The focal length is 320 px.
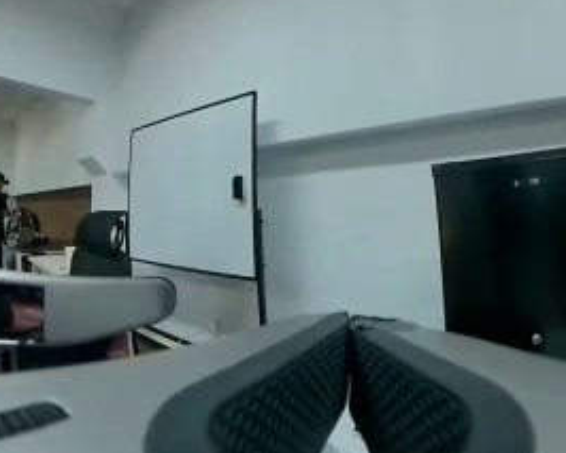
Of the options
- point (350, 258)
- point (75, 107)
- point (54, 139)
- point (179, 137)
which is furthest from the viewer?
point (54, 139)

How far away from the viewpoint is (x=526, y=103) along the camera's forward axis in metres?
0.867

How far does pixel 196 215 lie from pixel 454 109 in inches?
52.79

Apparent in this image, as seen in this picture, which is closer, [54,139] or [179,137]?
[179,137]

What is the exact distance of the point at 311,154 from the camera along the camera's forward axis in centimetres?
160.7

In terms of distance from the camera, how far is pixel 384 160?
137.1 centimetres

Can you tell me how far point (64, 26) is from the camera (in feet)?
7.606

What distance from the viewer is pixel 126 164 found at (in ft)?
8.286

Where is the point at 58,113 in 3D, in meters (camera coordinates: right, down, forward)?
(-2.759, -1.209, 3.449)

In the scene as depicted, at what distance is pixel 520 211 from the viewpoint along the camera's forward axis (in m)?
0.542

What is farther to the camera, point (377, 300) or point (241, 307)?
point (241, 307)

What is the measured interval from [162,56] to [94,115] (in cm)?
99.8

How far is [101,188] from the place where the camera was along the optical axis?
2.848m

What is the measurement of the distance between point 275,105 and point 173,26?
4.539ft

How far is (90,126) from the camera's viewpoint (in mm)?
2792

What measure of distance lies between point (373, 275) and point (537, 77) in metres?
1.081

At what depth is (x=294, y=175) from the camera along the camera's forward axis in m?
1.683

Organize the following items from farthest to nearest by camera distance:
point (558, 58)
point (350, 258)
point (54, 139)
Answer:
point (54, 139)
point (350, 258)
point (558, 58)

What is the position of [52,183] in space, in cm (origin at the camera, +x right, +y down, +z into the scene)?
(-288.1, -40.5, 369.5)

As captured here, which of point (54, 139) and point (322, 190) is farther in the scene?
point (54, 139)

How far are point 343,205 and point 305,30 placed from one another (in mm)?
912

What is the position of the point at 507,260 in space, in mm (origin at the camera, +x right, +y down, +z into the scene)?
(455, 89, 569)

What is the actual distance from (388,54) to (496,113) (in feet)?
1.722
